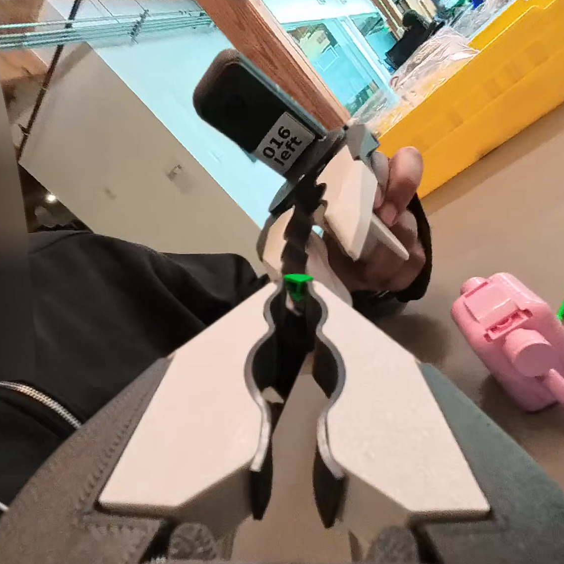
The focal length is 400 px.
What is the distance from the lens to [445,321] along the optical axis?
288 millimetres

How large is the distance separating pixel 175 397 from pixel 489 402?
0.591ft

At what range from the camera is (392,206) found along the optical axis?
24.4cm

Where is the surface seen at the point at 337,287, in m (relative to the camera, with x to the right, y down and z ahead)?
(0.032, 0.005, 0.230)

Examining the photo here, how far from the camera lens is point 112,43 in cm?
425.9

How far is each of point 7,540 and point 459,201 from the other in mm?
482

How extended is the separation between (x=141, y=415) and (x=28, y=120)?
5.465 metres

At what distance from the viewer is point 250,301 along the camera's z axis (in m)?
0.118

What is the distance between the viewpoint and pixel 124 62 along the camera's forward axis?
4.229m

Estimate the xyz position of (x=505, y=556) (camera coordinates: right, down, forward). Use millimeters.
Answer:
(32, 40, 53)

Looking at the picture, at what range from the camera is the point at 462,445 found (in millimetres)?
70

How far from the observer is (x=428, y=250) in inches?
10.79

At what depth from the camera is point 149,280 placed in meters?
0.402

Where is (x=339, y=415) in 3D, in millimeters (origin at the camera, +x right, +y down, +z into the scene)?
(12, 27, 78)

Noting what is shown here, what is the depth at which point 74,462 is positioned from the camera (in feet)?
0.226
